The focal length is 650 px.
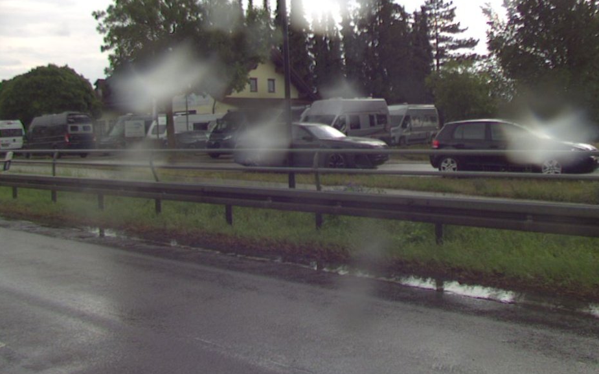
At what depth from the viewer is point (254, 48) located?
111 feet

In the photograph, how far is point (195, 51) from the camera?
3412 centimetres

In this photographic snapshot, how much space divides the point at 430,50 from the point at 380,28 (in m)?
15.1

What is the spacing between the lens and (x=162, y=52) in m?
32.3

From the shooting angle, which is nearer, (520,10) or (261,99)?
(520,10)

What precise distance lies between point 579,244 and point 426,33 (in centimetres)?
6562

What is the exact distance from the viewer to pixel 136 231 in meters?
10.7

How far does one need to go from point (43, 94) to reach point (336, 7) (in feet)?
88.4

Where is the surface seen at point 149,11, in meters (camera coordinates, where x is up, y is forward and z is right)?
(8.57, 31.98, -7.51)

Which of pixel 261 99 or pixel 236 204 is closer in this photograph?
pixel 236 204

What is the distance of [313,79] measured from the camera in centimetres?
6360

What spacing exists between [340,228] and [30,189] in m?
8.29

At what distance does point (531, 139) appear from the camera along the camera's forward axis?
49.4ft

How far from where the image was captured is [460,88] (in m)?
37.7

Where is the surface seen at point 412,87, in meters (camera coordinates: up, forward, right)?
(9.31, 60.91, 10.81)

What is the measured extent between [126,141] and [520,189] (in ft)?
120

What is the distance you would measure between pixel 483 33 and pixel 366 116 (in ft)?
33.0

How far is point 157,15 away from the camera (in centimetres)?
3084

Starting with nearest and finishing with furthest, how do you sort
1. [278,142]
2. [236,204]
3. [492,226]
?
[492,226] → [236,204] → [278,142]

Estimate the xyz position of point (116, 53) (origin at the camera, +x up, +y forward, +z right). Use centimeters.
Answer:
(669, 3291, -934)

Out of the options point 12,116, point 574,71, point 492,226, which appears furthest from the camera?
point 12,116

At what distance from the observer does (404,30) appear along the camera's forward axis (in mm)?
59857

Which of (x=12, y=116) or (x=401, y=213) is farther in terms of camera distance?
(x=12, y=116)
